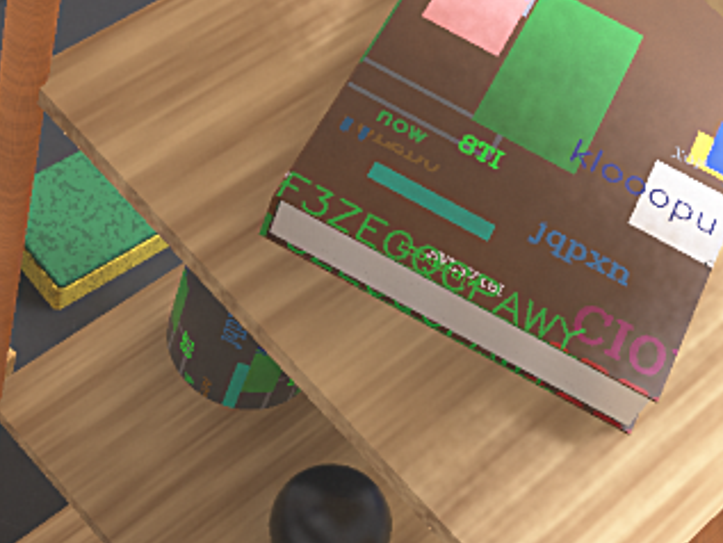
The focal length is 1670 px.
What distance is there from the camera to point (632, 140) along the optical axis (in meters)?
0.523

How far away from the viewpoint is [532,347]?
0.484m

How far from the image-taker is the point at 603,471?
1.586 ft

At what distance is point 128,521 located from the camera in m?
0.670

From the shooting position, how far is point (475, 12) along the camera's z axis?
53.5cm

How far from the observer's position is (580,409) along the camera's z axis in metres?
0.493

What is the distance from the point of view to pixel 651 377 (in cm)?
47.8

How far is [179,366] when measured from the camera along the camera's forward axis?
0.700 metres
